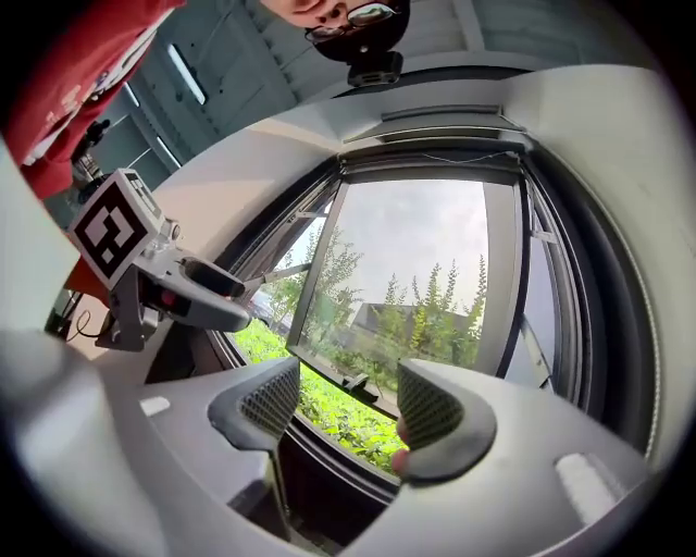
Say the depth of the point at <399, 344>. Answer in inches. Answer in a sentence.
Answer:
From the viewpoint of this photo, the point at <399, 344> is 18.1 in away.
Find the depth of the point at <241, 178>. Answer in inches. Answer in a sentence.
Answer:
The point at <241, 178> lies at roughly 14.7 in from the camera.
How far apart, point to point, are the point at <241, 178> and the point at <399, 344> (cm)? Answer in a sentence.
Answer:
The real-world distance between the point at <241, 178> and the point at <399, 344> is approximately 66.0 cm.
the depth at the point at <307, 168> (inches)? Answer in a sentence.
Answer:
Relative to the camera, the point at <307, 168> sits at a depth of 21.4 in.
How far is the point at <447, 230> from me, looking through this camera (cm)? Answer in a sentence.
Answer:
The point at <447, 230> appears at a camera distance of 45.6 cm.
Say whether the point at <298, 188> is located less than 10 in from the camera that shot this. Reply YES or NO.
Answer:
NO
